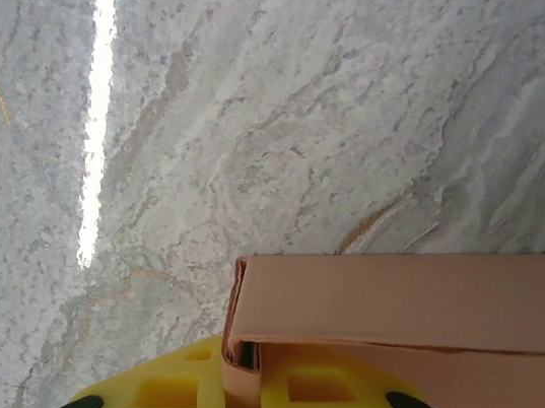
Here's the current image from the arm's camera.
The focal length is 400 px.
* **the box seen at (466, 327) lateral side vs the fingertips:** Right
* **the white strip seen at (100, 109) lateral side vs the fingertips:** Left
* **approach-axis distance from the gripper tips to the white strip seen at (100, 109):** 1.0 in
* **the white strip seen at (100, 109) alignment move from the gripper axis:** 1.3 in to the left, then 2.0 in up
